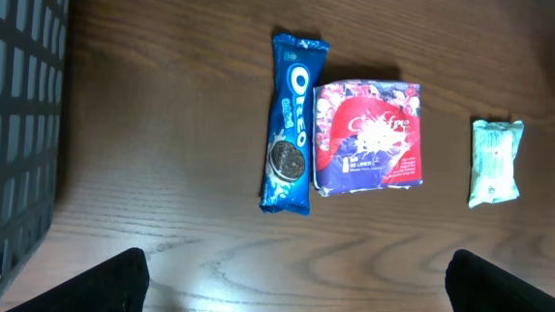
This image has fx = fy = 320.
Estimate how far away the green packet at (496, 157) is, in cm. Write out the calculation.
True size ≈ 12.2 cm
Endpoints: (494, 203), (498, 122)
Apparent size = √((498 - 494)² + (203 - 122)²) = 81 px
Distance = focal length · true size / apparent size = 320 · 12.2 / 81 = 48.2 cm
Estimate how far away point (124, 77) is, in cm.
30.9
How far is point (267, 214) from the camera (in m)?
0.373
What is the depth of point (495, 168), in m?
0.463
